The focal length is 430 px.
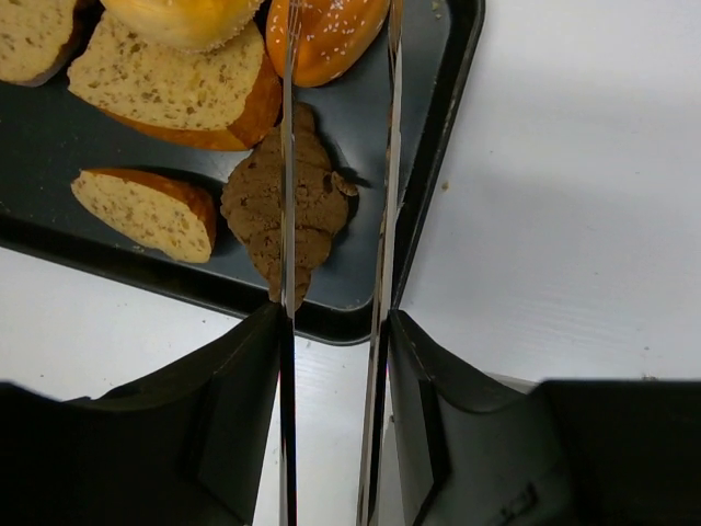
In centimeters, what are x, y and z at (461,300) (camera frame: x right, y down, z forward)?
(7.5, 2.3, 28.9)

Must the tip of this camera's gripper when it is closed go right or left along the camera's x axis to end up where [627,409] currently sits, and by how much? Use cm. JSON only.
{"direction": "right", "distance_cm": 2.7}

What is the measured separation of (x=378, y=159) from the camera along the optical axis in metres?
0.275

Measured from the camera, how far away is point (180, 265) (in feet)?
1.025

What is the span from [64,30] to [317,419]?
30.5 cm

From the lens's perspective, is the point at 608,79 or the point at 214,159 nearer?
the point at 608,79

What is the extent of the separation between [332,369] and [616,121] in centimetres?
24.3

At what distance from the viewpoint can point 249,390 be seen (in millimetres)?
104

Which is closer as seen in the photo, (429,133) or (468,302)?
(429,133)

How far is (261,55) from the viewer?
0.784ft

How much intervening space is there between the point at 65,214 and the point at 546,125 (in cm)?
33.6

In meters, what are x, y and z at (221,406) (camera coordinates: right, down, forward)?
(-0.025, 0.027, 0.083)

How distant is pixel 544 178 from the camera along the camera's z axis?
26.5 cm

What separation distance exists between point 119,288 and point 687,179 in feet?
1.273

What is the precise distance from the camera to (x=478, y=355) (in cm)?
29.7

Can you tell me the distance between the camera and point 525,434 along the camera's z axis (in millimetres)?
38

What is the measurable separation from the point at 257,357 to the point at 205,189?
0.690 feet

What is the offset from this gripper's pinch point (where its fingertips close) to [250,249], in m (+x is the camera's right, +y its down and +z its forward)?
(-0.049, -0.026, 0.087)

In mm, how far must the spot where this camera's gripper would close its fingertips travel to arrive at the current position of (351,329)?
147

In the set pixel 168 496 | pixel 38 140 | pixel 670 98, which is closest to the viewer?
pixel 168 496

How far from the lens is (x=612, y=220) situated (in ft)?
0.869

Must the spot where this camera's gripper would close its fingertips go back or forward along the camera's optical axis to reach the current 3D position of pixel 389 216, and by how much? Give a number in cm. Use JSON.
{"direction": "forward", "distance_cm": 12.6}

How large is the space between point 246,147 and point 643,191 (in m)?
0.239

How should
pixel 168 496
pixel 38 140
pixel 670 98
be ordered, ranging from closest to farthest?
pixel 168 496 → pixel 670 98 → pixel 38 140

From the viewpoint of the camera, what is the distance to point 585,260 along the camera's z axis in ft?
0.894

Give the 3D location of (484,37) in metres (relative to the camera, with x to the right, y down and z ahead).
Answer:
(0.079, -0.135, 0.251)
